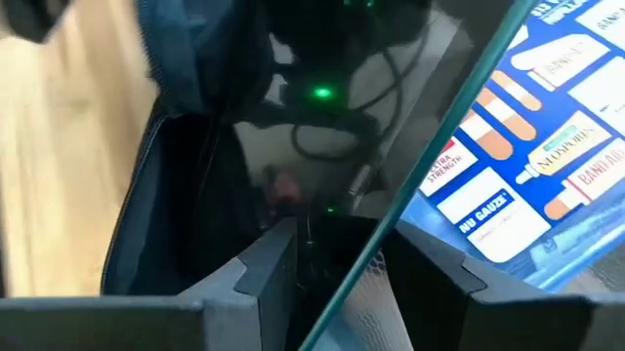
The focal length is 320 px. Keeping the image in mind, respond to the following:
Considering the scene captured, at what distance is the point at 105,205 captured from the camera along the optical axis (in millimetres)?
230

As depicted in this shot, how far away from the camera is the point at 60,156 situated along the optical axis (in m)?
0.251

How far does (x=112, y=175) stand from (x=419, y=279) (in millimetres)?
239

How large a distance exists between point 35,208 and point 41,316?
27.8 cm

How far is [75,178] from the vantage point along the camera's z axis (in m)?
0.242

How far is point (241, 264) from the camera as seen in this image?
0.226 feet

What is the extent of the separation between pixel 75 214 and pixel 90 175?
0.100 feet

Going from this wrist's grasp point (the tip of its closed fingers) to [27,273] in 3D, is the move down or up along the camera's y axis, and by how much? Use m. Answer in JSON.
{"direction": "down", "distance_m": 0.052}

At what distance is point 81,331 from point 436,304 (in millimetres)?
66

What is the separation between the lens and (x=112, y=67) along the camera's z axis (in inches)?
10.51

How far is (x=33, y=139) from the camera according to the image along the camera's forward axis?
26.1 cm

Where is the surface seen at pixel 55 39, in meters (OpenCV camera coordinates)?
(-0.239, -0.128, 0.290)

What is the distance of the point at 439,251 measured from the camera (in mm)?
77

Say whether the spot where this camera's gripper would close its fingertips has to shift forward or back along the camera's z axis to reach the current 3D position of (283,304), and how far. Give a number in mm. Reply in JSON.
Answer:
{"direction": "back", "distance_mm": 31}

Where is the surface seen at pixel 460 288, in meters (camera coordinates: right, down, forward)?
(0.029, 0.022, 0.061)

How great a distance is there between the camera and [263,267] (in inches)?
2.67

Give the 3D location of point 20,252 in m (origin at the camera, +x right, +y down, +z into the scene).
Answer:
(-0.218, 0.056, 0.233)

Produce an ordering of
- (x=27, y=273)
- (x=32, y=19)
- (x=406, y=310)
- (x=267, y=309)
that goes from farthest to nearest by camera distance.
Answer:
(x=27, y=273) > (x=32, y=19) > (x=406, y=310) > (x=267, y=309)

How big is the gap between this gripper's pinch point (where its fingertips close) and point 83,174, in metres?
0.231

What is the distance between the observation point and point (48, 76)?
0.913ft

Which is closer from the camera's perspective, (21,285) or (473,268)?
(473,268)

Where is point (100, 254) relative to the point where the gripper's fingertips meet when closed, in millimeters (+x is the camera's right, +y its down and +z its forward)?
(-160, 37, 111)

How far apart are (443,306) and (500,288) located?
13mm

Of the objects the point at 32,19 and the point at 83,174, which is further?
the point at 83,174

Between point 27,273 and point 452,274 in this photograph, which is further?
point 27,273

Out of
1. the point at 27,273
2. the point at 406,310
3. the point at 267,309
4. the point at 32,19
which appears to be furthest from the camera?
the point at 27,273
